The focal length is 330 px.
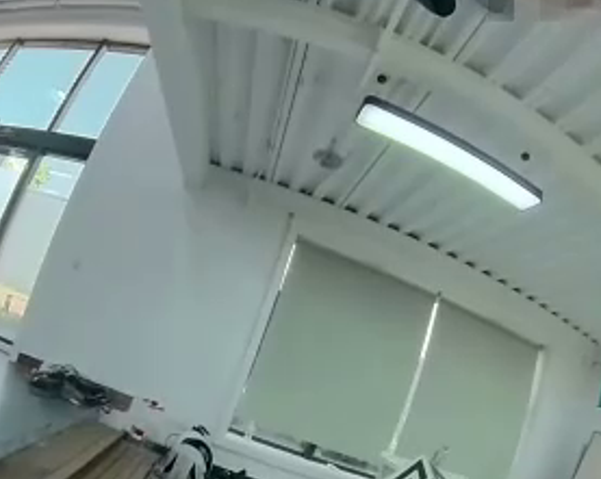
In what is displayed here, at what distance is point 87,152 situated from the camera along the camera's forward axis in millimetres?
3483

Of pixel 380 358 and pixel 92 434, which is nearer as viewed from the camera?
pixel 92 434

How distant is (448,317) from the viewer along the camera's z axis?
12.161ft

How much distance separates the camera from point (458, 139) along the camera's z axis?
71.92 inches

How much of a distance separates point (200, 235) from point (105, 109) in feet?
7.420

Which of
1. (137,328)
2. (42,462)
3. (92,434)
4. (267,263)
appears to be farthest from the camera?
(267,263)

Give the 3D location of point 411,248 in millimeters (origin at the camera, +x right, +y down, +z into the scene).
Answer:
(1170, 61, 3640)

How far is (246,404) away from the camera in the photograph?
2862 millimetres

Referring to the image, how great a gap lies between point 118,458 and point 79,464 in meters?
0.590

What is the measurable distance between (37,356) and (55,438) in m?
1.404

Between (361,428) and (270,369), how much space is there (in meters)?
1.156

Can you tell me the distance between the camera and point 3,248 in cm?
295.2

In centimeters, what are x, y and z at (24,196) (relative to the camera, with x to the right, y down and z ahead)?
(-322.0, -77.3, 322.6)

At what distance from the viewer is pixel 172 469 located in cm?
185.6

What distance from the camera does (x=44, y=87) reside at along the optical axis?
3775 mm

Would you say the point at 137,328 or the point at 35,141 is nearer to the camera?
the point at 137,328

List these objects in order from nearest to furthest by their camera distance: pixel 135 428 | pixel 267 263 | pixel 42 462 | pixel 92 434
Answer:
pixel 42 462 < pixel 92 434 < pixel 135 428 < pixel 267 263

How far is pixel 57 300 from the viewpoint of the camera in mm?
2633

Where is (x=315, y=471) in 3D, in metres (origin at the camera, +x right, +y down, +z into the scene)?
(0.263, 2.169, 2.670)

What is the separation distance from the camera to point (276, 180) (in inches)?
133.73

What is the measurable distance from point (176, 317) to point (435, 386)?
2.861 m

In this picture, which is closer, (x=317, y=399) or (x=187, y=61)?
(x=187, y=61)

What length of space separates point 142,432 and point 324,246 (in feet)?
8.328
